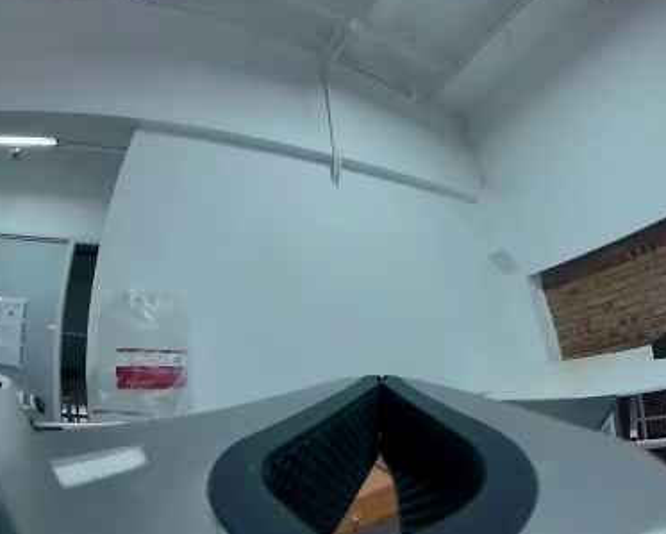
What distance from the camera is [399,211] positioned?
1.42 meters

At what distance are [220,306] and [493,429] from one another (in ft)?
3.35

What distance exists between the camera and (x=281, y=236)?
1136 millimetres

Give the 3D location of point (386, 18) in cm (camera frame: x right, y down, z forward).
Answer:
(28.0, -163.8, 134.7)

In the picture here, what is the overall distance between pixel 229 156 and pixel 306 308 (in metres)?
0.76

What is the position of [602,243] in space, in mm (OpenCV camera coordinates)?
(1456, -106, 1020)

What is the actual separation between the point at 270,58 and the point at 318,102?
44.7cm

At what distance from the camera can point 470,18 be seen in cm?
126.0

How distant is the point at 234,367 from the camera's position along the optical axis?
92.5 centimetres

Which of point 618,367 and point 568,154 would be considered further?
point 568,154

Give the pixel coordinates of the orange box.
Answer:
(368, 492)

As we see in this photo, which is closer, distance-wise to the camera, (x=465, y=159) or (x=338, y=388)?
(x=338, y=388)

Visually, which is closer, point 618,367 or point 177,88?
point 618,367

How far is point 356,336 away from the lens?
1116mm

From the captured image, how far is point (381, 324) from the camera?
117.1 cm

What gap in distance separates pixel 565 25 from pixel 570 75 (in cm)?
45.3

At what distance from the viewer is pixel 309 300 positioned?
3.599 feet

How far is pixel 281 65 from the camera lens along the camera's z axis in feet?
4.60
